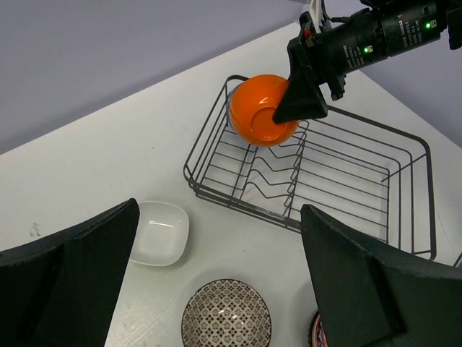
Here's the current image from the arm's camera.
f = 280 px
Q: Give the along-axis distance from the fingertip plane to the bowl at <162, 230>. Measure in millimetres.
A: 154
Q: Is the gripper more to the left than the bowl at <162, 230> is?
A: no
